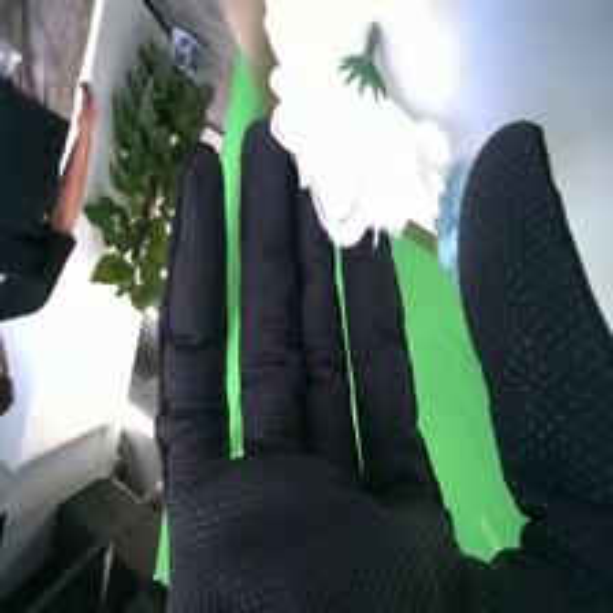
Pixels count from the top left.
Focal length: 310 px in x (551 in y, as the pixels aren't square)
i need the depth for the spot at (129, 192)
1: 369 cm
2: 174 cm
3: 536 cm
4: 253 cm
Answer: 4: 253 cm
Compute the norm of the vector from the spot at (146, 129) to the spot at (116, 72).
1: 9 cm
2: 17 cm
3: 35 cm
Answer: 3: 35 cm
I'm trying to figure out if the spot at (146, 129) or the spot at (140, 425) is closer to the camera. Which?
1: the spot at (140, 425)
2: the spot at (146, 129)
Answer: 2: the spot at (146, 129)
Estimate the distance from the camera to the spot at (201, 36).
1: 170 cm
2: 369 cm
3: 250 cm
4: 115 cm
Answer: 3: 250 cm
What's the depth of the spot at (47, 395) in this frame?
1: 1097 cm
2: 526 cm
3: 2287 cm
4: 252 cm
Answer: 4: 252 cm
